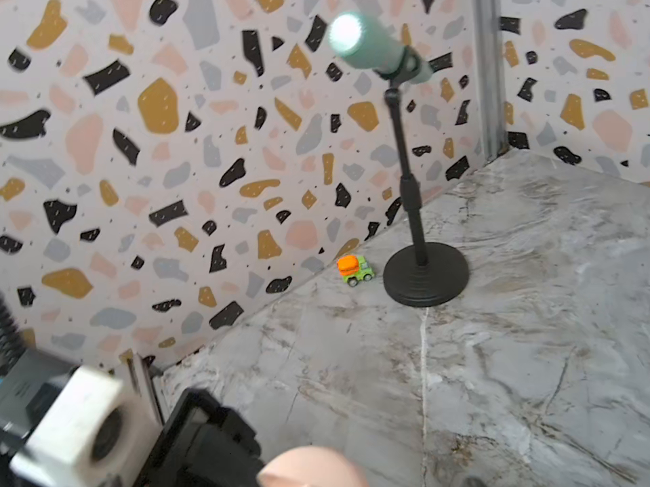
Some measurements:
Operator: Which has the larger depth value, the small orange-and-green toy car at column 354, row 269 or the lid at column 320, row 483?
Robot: I'd go with the small orange-and-green toy car.
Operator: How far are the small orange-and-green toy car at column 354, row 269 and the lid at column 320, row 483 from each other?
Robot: Approximately 50.3 centimeters.
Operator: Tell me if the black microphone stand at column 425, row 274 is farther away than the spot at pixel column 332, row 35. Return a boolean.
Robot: True
